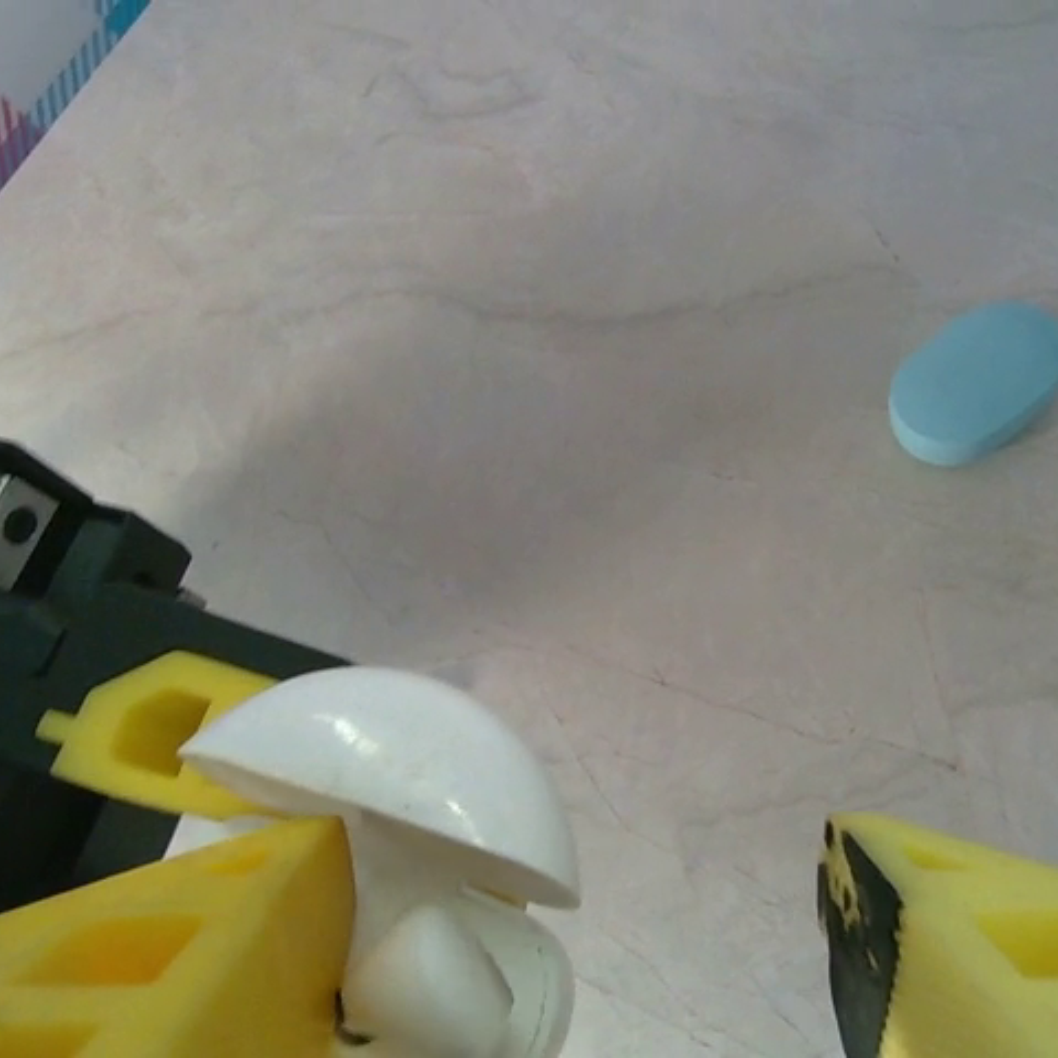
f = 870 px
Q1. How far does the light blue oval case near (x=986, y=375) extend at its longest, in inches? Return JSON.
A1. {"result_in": 2.5}

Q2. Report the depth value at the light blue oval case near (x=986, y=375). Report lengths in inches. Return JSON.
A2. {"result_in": 11.1}

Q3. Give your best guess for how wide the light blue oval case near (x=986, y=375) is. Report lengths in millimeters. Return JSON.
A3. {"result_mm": 43}

